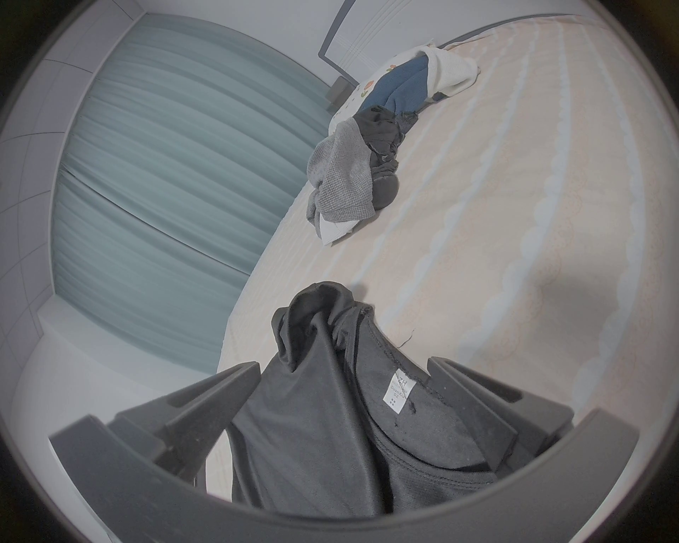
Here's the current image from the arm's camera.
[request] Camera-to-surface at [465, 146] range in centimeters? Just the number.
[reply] 17.3
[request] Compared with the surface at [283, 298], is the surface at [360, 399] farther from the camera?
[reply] No.
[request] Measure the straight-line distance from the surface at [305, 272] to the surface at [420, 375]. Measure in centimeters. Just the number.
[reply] 30.5
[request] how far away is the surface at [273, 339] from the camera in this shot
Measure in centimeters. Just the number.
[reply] 37.2
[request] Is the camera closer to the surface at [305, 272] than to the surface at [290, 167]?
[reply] Yes.
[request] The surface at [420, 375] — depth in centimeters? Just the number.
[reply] 12.1
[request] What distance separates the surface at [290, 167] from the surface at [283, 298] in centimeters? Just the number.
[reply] 124.9
